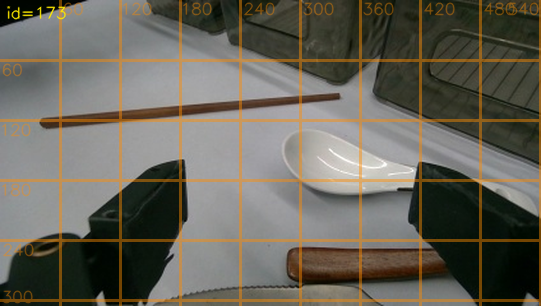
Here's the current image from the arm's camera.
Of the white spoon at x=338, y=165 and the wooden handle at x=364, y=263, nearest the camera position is the wooden handle.
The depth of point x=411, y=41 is 6.6 inches.
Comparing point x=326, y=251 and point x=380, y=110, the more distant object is point x=380, y=110.
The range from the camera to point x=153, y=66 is 11.4 inches.
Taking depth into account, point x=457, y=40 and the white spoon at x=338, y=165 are 7.8 inches apart.
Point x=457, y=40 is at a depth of 10.1 inches.
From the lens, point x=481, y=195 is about 2.7 inches away.
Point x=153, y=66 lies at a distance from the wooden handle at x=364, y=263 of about 10.7 inches.
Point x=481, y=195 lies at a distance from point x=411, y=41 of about 5.2 inches.
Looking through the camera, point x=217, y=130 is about 8.3 inches away.
